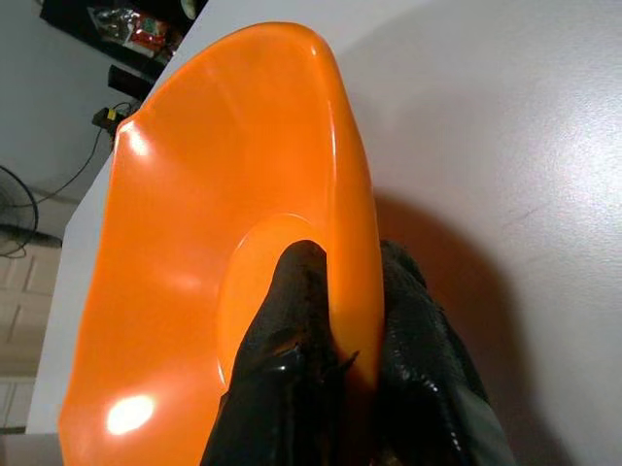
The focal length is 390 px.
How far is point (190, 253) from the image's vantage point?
0.199 metres

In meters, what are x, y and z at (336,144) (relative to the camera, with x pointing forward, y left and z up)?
(0.070, -0.005, 0.015)

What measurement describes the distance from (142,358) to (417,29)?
19.3 centimetres

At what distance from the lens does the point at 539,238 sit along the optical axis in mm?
103

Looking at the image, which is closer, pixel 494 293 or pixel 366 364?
pixel 366 364

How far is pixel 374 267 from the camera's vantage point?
0.064 metres

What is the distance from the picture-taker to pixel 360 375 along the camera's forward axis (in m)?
0.061

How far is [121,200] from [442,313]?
17.7 centimetres

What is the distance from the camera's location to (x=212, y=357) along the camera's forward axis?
0.192 m

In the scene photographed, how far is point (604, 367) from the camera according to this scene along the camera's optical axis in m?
0.086

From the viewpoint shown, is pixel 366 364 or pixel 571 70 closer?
pixel 366 364

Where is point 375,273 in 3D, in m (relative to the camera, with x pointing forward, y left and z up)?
(0.064, -0.011, -0.007)

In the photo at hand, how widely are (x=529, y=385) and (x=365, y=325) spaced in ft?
0.197

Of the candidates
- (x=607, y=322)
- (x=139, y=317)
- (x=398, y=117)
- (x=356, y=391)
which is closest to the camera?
(x=356, y=391)

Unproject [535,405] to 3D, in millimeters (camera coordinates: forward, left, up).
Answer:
(94, -54, -42)

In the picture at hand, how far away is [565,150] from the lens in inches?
4.07

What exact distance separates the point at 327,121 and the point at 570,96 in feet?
0.246

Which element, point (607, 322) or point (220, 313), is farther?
point (220, 313)

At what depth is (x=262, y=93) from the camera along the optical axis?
13.4cm

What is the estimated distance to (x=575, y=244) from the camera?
0.096 m

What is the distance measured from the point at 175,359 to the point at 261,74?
0.142 metres

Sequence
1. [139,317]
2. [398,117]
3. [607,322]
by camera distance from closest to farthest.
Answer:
1. [607,322]
2. [398,117]
3. [139,317]
